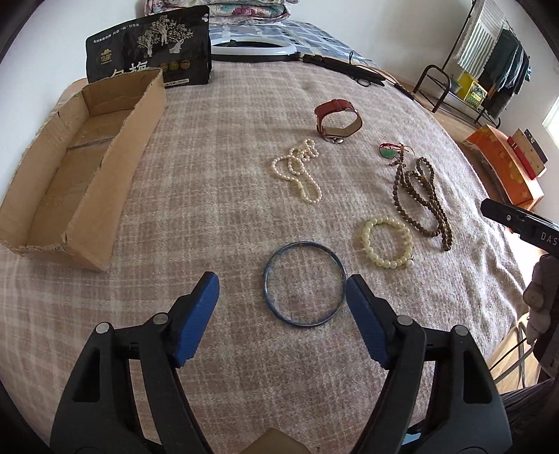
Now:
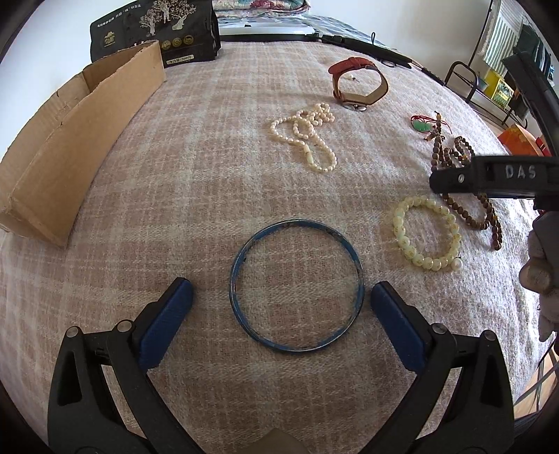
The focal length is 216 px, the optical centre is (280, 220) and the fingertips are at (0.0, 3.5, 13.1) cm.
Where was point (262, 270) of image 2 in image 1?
[280, 274]
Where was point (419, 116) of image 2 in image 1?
[387, 143]
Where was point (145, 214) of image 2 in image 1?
[185, 240]
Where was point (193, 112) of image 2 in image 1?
[203, 147]
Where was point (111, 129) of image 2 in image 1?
[132, 161]
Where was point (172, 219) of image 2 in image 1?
[208, 242]
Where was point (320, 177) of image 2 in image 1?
[310, 207]
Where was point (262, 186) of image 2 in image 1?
[272, 216]
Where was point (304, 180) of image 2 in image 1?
[300, 210]
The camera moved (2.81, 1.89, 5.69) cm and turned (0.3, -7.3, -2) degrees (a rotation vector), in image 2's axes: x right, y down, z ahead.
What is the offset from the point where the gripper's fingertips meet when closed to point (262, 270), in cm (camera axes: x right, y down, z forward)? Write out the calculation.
Same point in image 1: (280, 274)
Lens distortion: small
With the camera's turn undone = (280, 274) rotated by (-0.3, 7.3, 2) degrees = (306, 276)
Disparity in x = 306 − 262 = 44 px
Pixels from centre = 306 − 280 = 26 px
Depth = (focal length × move right − pixels from centre × move ahead) / disparity = (216 × 2.81 − 26 × 5.69) / 44 = (606.96 − 147.94) / 44 = 459.02 / 44 = 10.4 cm
Right of the camera = (x − centre x) × depth / focal length = (262 − 280) × 10.4 / 216 = -0.9 cm
Down from the camera = (y − centre y) × depth / focal length = (270 − 220) × 10.4 / 216 = 2.4 cm
From the fingertips = (right, down, depth) − fingertips = (-0.9, 2.4, 10.4) − (0.0, 3.5, 13.1) = (-0.9, -1.1, -2.7) cm
Would the fingertips close on that exact spot? maybe
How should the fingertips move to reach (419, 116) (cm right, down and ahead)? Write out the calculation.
Same point in image 1: (387, 143)
Lens distortion: too large to triangulate
Estimated depth ≈ 19.2 cm
Right of the camera ≈ 16.3 cm
Down from the camera ≈ -12.2 cm
From the fingertips = (right, down, depth) − fingertips = (16.3, -12.2, 19.2) − (0.0, 3.5, 13.1) = (16.3, -15.7, 6.1) cm
Would the fingertips close on that exact spot? no
